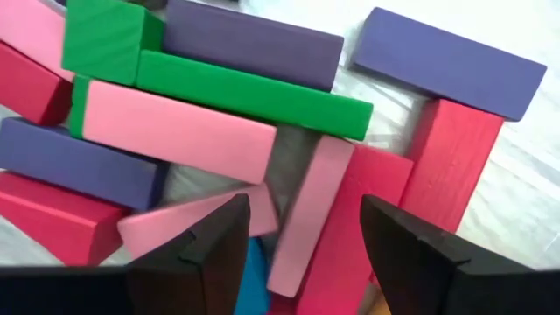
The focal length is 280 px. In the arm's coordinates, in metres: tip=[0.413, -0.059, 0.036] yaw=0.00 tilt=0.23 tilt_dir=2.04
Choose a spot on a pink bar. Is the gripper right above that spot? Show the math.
Pink bar: pixel (308, 210)
Going straight down, the gripper lands at: (307, 197)
Offset right in the picture ≈ 0.001 m
Offset up in the picture ≈ -0.006 m
Picture right, in the arm's axes = (cos(yaw), sin(yaw)) = (cos(0.00), sin(0.00)) = (1.000, 0.000)
Picture up, in the arm's axes = (-sin(yaw), cos(yaw)) = (0.000, 1.000)
Move = offset right × picture right + offset up × picture up = 0.001 × (1.000, 0.000) + (-0.006) × (0.000, 1.000) = (0.001, -0.006) m
New position = tip + move = (0.413, -0.059) + (0.001, -0.006) = (0.414, -0.065) m
Length of the move = √(0.001² + (-0.006)²) = 0.006 m
Lined up (within 0.02 m)? 0.006 < 0.02, so yes
